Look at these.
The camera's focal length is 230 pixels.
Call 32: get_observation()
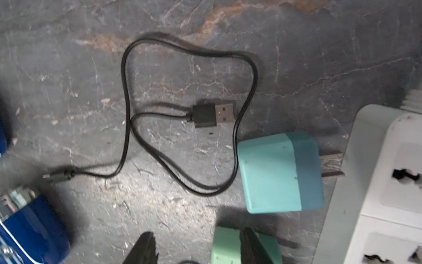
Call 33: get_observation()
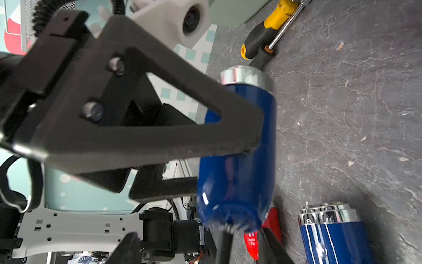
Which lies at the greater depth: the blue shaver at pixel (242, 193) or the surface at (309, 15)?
surface at (309, 15)
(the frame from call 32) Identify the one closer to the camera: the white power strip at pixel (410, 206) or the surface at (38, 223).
white power strip at pixel (410, 206)
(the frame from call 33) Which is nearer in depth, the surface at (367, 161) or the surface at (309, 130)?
surface at (367, 161)
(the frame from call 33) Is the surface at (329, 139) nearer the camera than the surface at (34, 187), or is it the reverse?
surface at (34, 187)
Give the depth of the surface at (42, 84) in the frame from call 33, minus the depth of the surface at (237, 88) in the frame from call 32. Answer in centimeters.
-7.3
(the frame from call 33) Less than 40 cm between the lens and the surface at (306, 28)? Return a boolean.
True
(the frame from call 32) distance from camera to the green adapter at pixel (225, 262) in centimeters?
15.6
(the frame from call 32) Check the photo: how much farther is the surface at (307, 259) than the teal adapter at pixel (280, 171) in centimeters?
4.2
